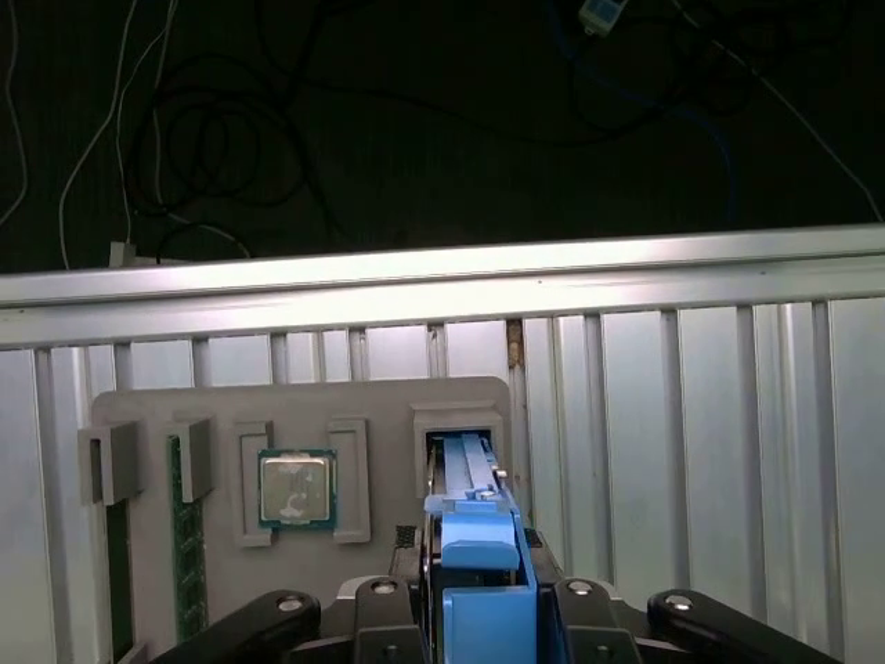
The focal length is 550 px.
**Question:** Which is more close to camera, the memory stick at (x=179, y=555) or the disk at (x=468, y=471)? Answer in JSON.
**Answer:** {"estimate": "disk"}

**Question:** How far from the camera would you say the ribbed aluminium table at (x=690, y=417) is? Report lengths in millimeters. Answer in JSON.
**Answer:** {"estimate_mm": 280}

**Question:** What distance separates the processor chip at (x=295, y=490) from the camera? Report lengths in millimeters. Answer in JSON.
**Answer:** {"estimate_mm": 256}

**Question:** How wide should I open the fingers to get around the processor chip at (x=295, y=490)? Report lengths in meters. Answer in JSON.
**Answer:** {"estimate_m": 0.036}

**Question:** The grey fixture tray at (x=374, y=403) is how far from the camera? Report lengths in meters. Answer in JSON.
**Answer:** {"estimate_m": 0.268}

